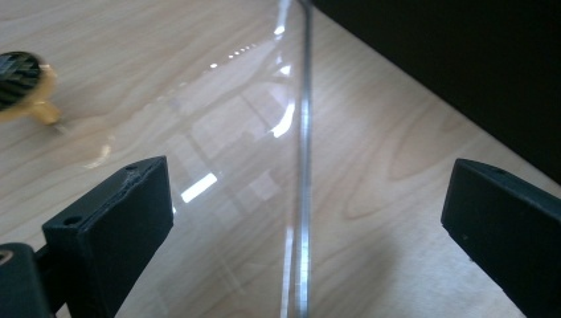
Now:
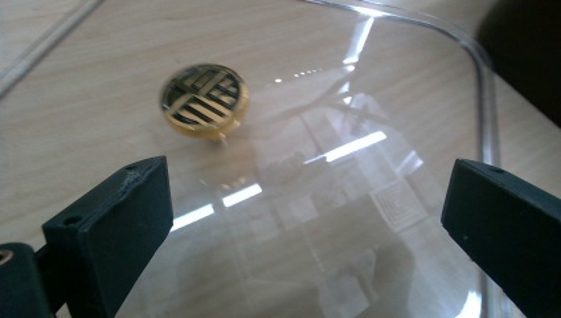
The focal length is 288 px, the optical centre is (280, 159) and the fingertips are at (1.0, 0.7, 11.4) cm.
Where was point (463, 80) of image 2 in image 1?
[293, 20]
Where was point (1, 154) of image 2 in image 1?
out of view
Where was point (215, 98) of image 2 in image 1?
[16, 82]
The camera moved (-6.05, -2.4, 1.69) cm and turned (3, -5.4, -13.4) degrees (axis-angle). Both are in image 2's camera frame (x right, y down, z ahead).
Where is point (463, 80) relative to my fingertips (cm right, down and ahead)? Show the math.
Same point in image 1: (293, 20)
Lens distortion: small
With the camera's turn undone = (293, 20) rotated by (-3, 5.4, 13.4) degrees = (350, 46)
Disparity in x = 350 - 463 = -113 px
Pixels from centre = 350 - 280 = 70 px
Depth = (focal length · move right - pixels from centre · move ahead) / disparity = (288 · (-6.05) - 70 · 1.69) / (-113) = (-1742.4 - 118.3) / (-113) = -1860.7 / (-113) = 16.5 cm
Right of the camera = (x - centre x) · depth / focal length = (463 - 280) · 16.5 / 288 = 10.5 cm
Down from the camera = (y - centre y) · depth / focal length = (80 - 159) · 16.5 / 288 = -4.5 cm
From the fingertips = (right, down, depth) - fingertips = (10.5, -4.5, 16.5) - (1.0, 0.7, 11.4) = (9.5, -5.2, 5.1) cm
Between the fingers? no
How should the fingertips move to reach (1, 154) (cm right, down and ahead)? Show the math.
Same point in image 1: out of view, so can't triangulate
Depth by eye ≈ 13.5 cm
Right of the camera = (x - centre x) · depth / focal length = (1 - 280) · 13.5 / 288 = -13.1 cm
Down from the camera = (y - centre y) · depth / focal length = (154 - 159) · 13.5 / 288 = -0.2 cm
From the fingertips = (right, down, depth) - fingertips = (-13.1, -0.2, 13.5) - (1.0, 0.7, 11.4) = (-14.1, -0.9, 2.1) cm
Between the fingers? no
